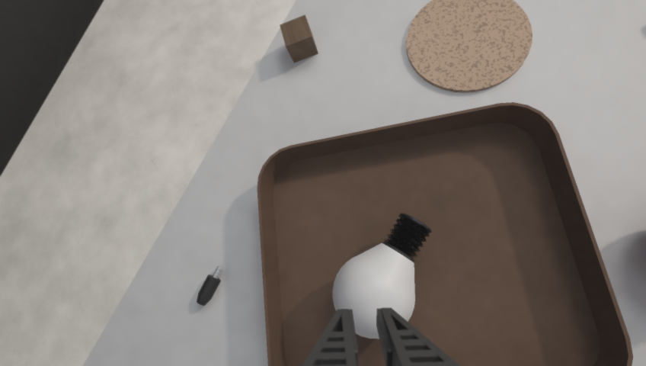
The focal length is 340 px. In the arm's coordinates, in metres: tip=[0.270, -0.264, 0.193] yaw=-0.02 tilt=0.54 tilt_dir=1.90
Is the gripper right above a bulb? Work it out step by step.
Bulb: pixel (382, 277)
Spot straight below the gripper: (384, 295)
Offset right in the image ≈ 0.000 m
Offset up in the image ≈ 0.011 m
Image right, in the arm's axes = (cos(yaw), sin(yaw)) = (cos(-0.02), sin(-0.02)) = (1.000, -0.020)
Image up, in the arm's axes = (-sin(yaw), cos(yaw)) = (0.020, 1.000)
Move = offset right × image right + offset up × image up = 0.000 × (1.000, -0.020) + 0.011 × (0.020, 1.000) = (0.000, 0.011) m
Target = tip + move = (0.270, -0.264) + (0.000, 0.011) = (0.270, -0.253) m
Length of the move = √(0.000² + 0.011²) = 0.011 m
Lined up (within 0.02 m)? 0.011 < 0.02, so yes
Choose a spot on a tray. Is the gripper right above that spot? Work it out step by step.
Tray: pixel (479, 255)
Spot straight below the gripper: (384, 295)
Offset right in the image ≈ 0.070 m
Offset up in the image ≈ 0.024 m
Image right, in the arm's axes = (cos(yaw), sin(yaw)) = (cos(-0.02), sin(-0.02)) = (1.000, -0.020)
Image up, in the arm's axes = (-sin(yaw), cos(yaw)) = (0.020, 1.000)
Move = offset right × image right + offset up × image up = 0.070 × (1.000, -0.020) + 0.024 × (0.020, 1.000) = (0.070, 0.023) m
Target = tip + move = (0.270, -0.264) + (0.070, 0.023) = (0.340, -0.241) m
Length of the move = √(0.070² + 0.023²) = 0.074 m
Lined up (within 0.02 m)? 0.074 ≥ 0.02, so no
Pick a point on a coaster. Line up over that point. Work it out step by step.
Coaster: pixel (468, 43)
Spot straight below the gripper: (384, 295)
Offset right in the image ≈ 0.087 m
Offset up in the image ≈ 0.206 m
Image right, in the arm's axes = (cos(yaw), sin(yaw)) = (cos(-0.02), sin(-0.02)) = (1.000, -0.020)
Image up, in the arm's axes = (-sin(yaw), cos(yaw)) = (0.020, 1.000)
Move = offset right × image right + offset up × image up = 0.087 × (1.000, -0.020) + 0.206 × (0.020, 1.000) = (0.091, 0.204) m
Target = tip + move = (0.270, -0.264) + (0.091, 0.204) = (0.361, -0.060) m
Length of the move = √(0.091² + 0.204²) = 0.223 m
Lined up to begin with (within 0.02 m)? 0.223 ≥ 0.02, so no
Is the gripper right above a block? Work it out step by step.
Block: pixel (299, 39)
Spot straight below the gripper: (384, 295)
Offset right in the image ≈ -0.061 m
Offset up in the image ≈ 0.223 m
Image right, in the arm's axes = (cos(yaw), sin(yaw)) = (cos(-0.02), sin(-0.02)) = (1.000, -0.020)
Image up, in the arm's axes = (-sin(yaw), cos(yaw)) = (0.020, 1.000)
Move = offset right × image right + offset up × image up = -0.061 × (1.000, -0.020) + 0.223 × (0.020, 1.000) = (-0.057, 0.224) m
Target = tip + move = (0.270, -0.264) + (-0.057, 0.224) = (0.213, -0.040) m
Length of the move = √((-0.057)² + 0.224²) = 0.231 m
Lined up (within 0.02 m)? 0.231 ≥ 0.02, so no
